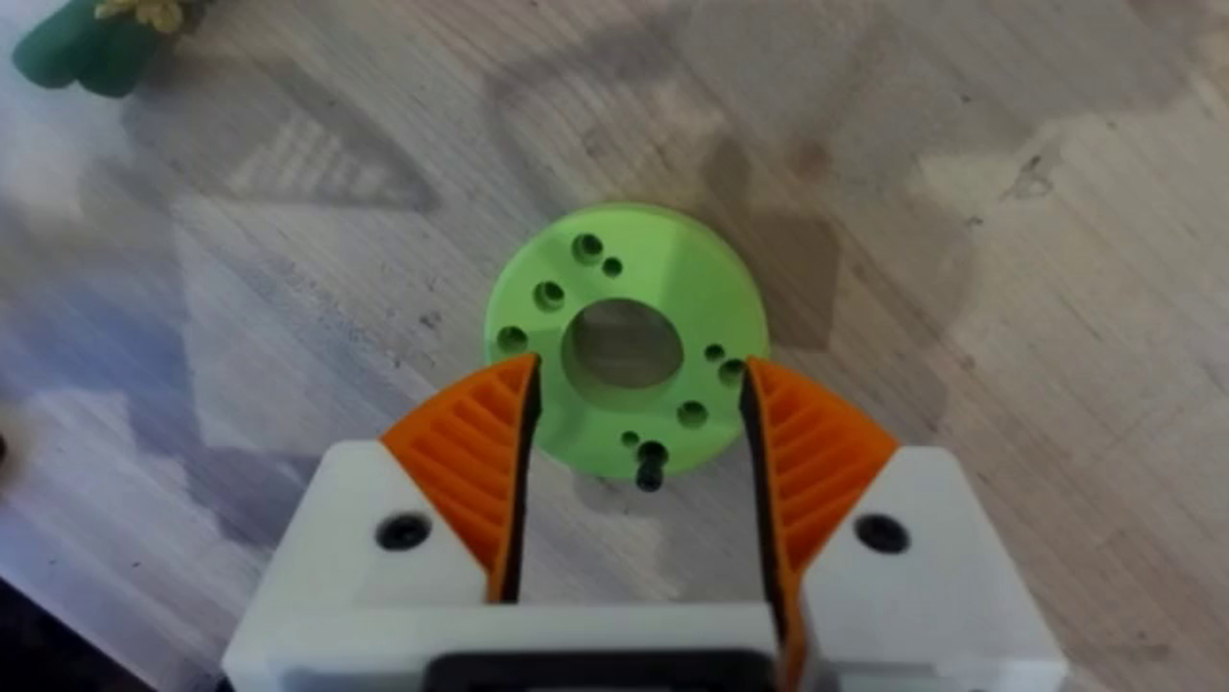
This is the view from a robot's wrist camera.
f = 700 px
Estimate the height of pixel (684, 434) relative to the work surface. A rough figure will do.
2 cm
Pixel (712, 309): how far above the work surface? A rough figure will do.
2 cm
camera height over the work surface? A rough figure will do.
22 cm
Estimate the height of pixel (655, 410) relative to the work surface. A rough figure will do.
2 cm
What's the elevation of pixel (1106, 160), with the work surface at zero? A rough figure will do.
0 cm
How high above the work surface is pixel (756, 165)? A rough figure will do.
0 cm
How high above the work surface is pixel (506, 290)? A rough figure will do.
2 cm
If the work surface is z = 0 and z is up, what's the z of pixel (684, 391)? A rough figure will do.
2 cm
